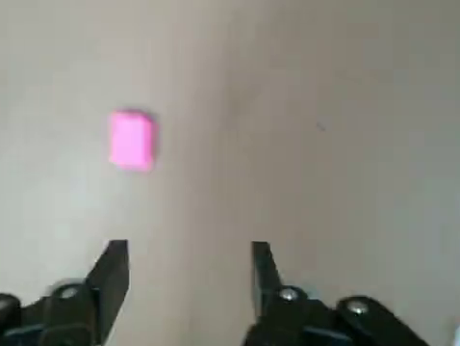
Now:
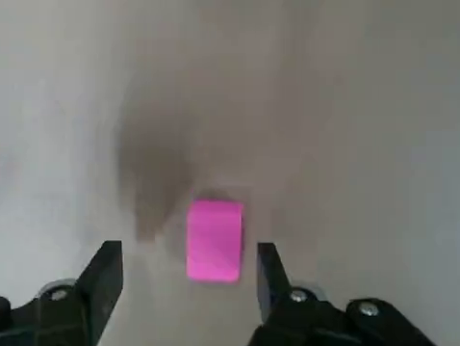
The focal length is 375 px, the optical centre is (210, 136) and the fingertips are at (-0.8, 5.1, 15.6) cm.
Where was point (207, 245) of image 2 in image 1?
[127, 144]
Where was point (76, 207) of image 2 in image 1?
[45, 120]
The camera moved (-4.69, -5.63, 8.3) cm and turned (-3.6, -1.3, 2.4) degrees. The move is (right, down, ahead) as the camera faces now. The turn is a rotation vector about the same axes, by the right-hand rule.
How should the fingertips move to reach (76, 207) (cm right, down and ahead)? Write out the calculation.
In image 1: (45, 120)
Lens distortion: small
Without the rotation = (45, 120) rotated by (3.6, 1.3, -2.4) degrees = (53, 103)
Parallax in y = 103 - 207 = -104 px
Pixels from centre = 103 - 136 = -33 px
Depth = (focal length * move down - pixels from centre * move ahead) / parallax = (375 * (-5.63) - (-33) * 8.3) / (-104) = (-2111.25 - (-273.9)) / (-104) = -1837.35 / (-104) = 17.7 cm
Right of the camera = (x - centre x) * depth / focal length = (76 - 210) * 17.7 / 375 = -6.3 cm
Down from the camera = (y - centre y) * depth / focal length = (207 - 136) * 17.7 / 375 = 3.4 cm
Offset = (right, down, depth) - fingertips = (-6.3, 3.4, 17.7) - (-0.8, 5.1, 15.6) = (-5.5, -1.7, 2.1) cm
Between the fingers? no
